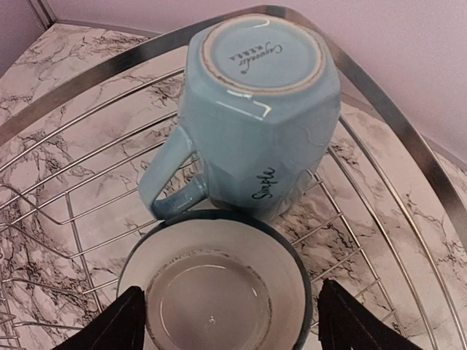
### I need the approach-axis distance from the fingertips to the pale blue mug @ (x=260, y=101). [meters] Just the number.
0.020

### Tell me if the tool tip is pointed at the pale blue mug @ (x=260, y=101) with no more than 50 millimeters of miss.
nope

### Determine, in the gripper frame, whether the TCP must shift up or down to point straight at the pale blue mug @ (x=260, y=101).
up

